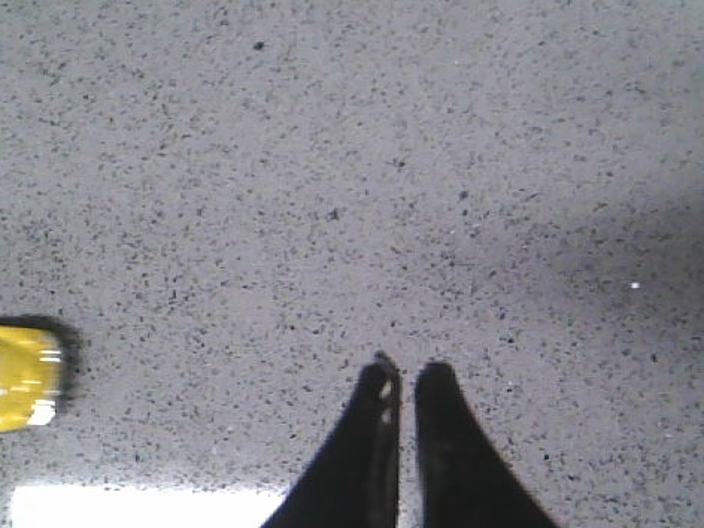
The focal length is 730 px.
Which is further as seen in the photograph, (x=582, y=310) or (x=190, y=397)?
(x=190, y=397)

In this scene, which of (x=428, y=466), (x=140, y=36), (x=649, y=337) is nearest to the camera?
(x=428, y=466)

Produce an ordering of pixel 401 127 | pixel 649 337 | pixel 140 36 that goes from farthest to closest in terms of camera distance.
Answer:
1. pixel 140 36
2. pixel 401 127
3. pixel 649 337

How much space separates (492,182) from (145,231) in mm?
163

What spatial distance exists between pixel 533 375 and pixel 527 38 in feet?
0.50

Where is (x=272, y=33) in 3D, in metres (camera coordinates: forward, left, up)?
(0.350, 0.039, 0.111)

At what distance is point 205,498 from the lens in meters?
0.33

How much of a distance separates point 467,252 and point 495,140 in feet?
0.17

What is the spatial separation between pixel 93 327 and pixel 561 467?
0.22 meters

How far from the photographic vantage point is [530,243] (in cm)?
31.5

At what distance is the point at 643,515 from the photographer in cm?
29.4

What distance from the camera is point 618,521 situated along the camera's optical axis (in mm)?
296

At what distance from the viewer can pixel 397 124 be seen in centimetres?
33.3

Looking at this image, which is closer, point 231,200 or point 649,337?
point 649,337

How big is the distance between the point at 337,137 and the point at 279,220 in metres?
0.05

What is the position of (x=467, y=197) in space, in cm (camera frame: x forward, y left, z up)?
(32.3, -5.2, 3.0)

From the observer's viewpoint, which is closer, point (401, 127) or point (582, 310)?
point (582, 310)

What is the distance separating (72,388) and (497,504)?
30.8cm

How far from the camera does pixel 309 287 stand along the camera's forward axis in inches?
13.07

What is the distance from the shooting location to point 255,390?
331mm

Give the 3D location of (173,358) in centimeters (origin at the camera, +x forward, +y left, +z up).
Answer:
(34.1, 8.0, -4.2)

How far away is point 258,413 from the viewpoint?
0.33 meters

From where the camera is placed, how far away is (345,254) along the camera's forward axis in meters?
0.33
